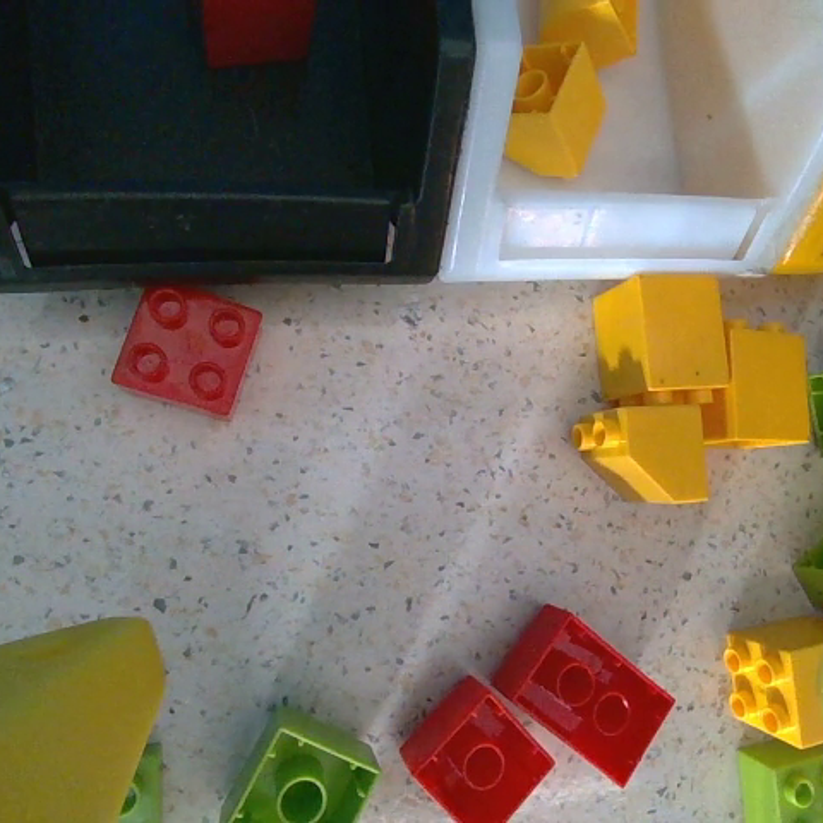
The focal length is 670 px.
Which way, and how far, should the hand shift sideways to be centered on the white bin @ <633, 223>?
1.7 in to the right.

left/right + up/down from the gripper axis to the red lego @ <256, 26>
2.7 in to the left and 3.3 in up.

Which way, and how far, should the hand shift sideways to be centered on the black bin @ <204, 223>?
2.9 in to the left.

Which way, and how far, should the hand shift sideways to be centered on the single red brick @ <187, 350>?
3.3 in to the left.

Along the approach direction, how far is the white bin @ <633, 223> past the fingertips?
5.6 in.

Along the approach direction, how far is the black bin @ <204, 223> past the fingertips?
4.1 in.

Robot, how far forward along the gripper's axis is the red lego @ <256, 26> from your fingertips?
6.1 in.

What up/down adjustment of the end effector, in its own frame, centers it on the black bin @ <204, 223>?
1.5 in up.

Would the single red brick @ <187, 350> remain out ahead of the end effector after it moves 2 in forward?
Yep.

